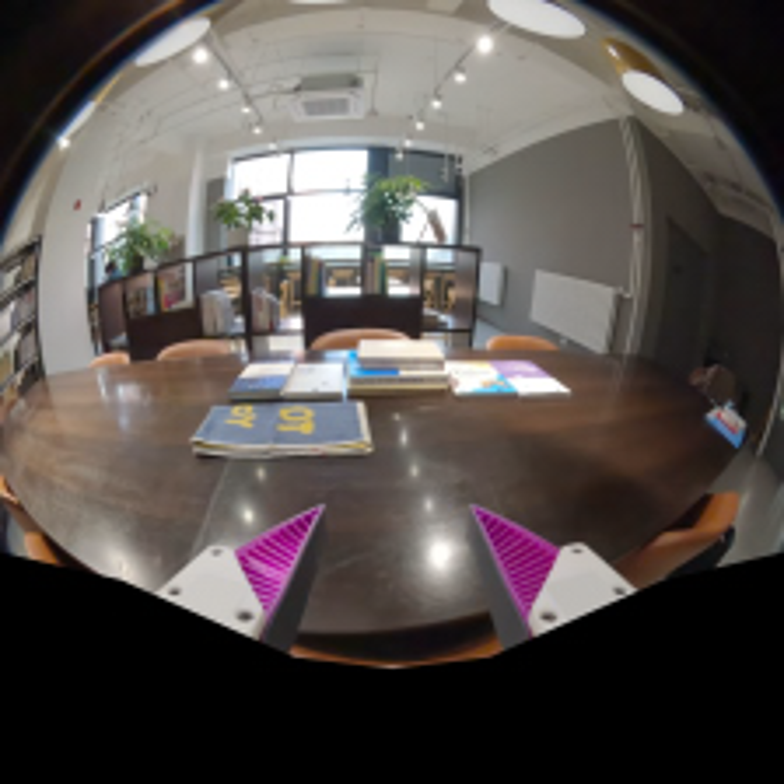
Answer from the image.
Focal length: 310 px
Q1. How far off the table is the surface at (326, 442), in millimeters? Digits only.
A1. 17

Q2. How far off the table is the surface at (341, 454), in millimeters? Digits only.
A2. 0

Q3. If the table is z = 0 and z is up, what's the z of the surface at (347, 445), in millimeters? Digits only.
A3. 16

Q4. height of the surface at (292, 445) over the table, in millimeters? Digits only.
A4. 17

